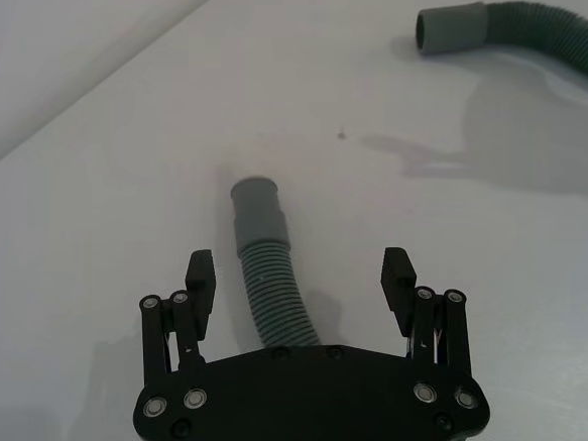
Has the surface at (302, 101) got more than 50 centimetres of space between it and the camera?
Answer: nope
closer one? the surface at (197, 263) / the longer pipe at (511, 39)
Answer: The surface at (197, 263) is in front.
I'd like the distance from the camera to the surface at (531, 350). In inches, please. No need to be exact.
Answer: Maybe 7 inches.
